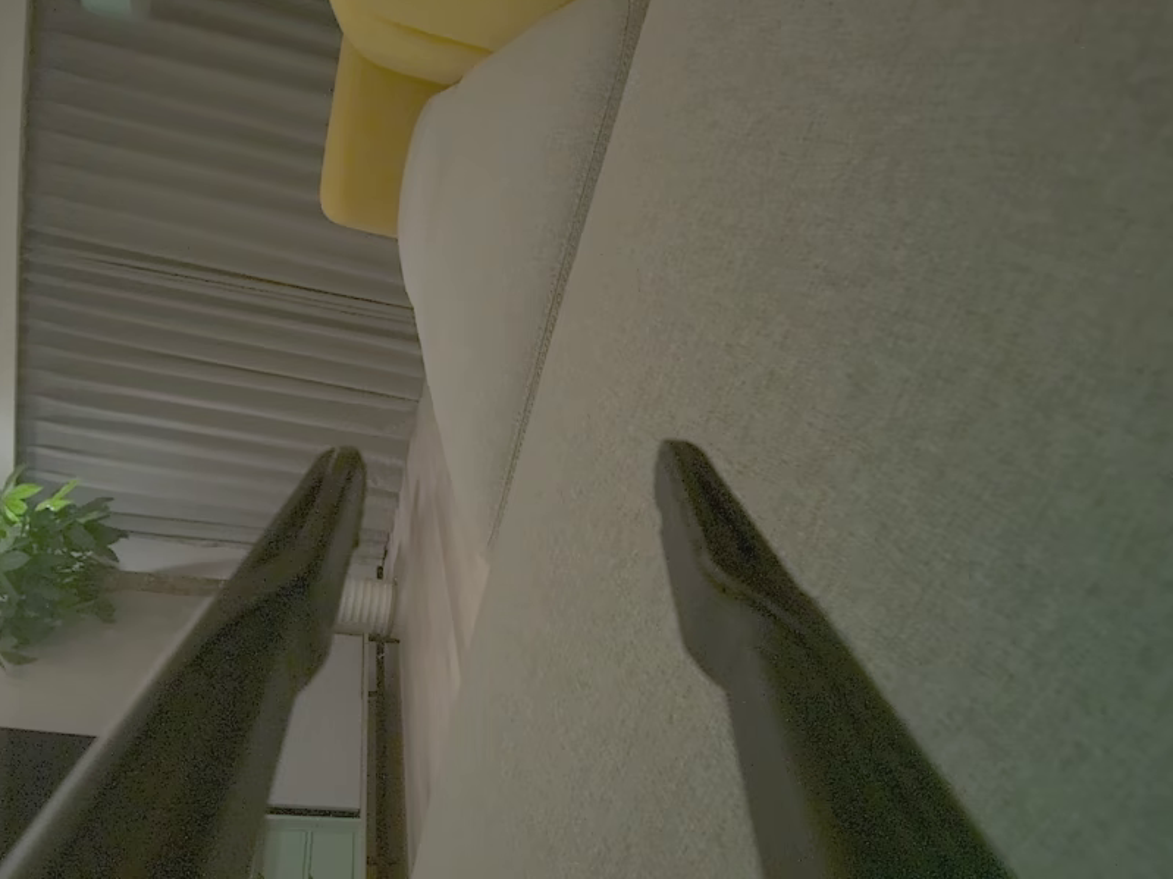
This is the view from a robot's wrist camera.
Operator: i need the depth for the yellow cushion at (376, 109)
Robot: 269.2 cm
